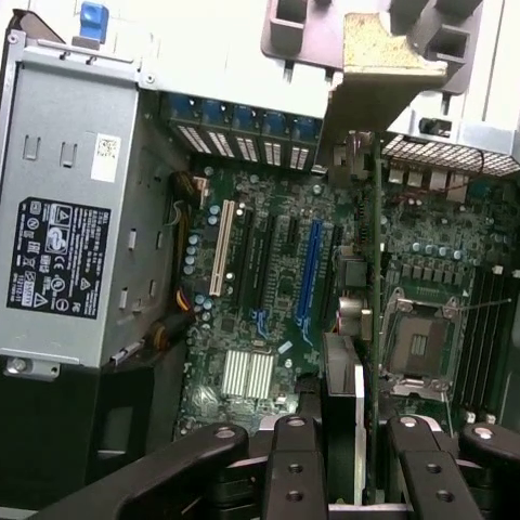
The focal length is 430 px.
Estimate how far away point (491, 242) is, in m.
0.414
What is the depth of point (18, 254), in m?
0.238
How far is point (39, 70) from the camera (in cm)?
23.7
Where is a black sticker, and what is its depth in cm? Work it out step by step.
Location: (57, 260)
Endpoints: (51, 312), (65, 202)
Size in pixels = √((65 - 51)² + (312 - 202)²) = 111 px
Physical size ≈ 6.3 cm
Depth = focal length × physical size / size in pixels = 430 × 6.3 / 111 = 24.4 cm
